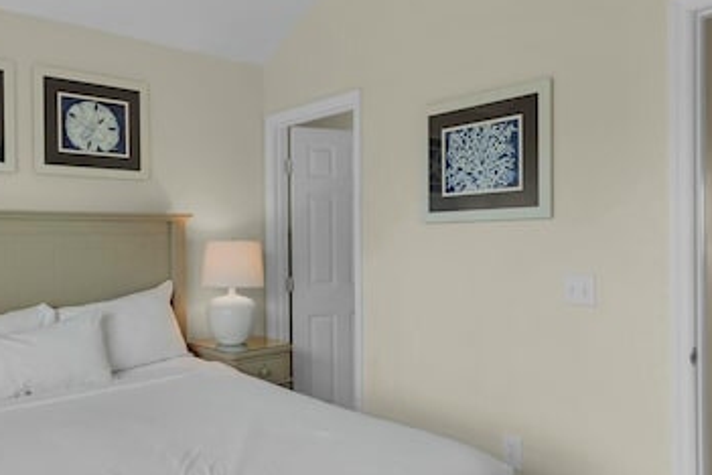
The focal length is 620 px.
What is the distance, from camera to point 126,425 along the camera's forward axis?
2042 mm

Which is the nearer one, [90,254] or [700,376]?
[700,376]

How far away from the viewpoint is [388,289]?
3.24 metres

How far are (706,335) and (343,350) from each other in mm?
2314

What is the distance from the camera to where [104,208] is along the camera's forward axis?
127 inches

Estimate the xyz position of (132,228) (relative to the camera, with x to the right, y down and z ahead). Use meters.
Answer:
(-1.23, -0.05, 3.27)

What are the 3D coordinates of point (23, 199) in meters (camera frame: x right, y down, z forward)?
(-1.68, -0.19, 2.93)

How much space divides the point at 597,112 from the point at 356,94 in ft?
4.27

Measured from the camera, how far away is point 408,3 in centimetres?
314

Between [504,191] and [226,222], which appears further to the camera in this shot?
[226,222]

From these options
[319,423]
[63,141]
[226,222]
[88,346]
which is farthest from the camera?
[226,222]

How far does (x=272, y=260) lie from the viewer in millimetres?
3980

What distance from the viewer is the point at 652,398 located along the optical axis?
237 cm

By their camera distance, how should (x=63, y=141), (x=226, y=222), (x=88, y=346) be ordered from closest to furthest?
1. (x=88, y=346)
2. (x=63, y=141)
3. (x=226, y=222)

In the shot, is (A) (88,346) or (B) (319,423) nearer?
(B) (319,423)

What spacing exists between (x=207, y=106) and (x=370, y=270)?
1.44 m

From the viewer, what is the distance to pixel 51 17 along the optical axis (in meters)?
3.04

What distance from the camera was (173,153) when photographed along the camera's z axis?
355 centimetres

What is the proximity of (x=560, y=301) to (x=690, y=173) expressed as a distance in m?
0.65

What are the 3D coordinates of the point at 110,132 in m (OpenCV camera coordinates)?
(-1.35, -0.58, 3.26)

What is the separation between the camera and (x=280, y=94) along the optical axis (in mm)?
3894

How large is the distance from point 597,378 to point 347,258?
6.71ft

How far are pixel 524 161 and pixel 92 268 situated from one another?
2.15 metres
